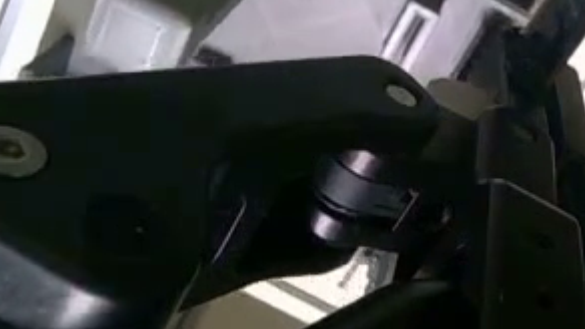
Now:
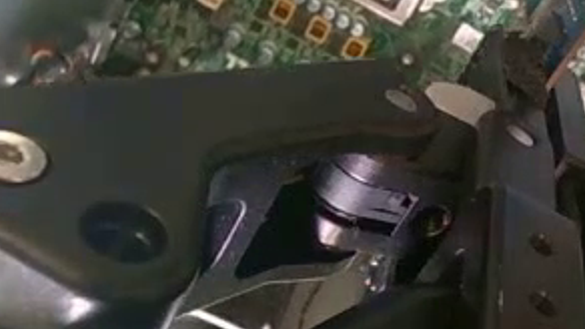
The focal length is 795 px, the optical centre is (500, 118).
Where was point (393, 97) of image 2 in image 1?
on the gripper
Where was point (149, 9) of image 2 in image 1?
out of view
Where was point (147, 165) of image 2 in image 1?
on the gripper
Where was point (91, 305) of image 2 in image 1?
on the gripper
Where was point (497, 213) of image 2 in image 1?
on the gripper
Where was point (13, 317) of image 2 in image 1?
on the gripper
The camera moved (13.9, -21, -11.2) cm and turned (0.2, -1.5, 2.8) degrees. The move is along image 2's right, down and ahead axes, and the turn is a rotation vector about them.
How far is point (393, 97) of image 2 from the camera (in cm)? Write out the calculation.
Match in image 1: it moves with the camera, so can't triangulate
Estimated depth ≈ 11.0 cm
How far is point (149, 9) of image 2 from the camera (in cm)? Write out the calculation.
Match in image 1: out of view, so can't triangulate
Estimated depth ≈ 36.9 cm
